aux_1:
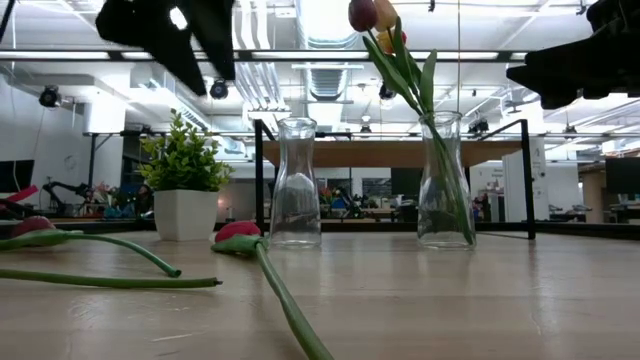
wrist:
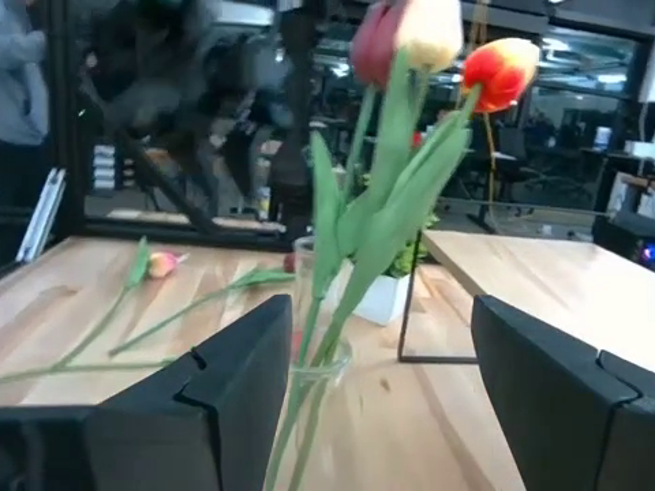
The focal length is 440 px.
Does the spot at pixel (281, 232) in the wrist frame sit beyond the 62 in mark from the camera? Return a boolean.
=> False
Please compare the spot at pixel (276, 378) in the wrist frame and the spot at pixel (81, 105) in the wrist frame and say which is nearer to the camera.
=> spot at pixel (276, 378) in the wrist frame
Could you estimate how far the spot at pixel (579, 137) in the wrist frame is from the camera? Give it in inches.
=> 174.0
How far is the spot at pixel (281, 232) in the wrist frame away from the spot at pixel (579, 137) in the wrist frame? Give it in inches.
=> 183.3
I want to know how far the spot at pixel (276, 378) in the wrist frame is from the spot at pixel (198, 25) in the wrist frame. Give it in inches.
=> 14.5
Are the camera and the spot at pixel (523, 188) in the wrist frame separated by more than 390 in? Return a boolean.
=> False
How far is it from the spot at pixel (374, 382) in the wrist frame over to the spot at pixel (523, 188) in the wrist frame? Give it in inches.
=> 181.0
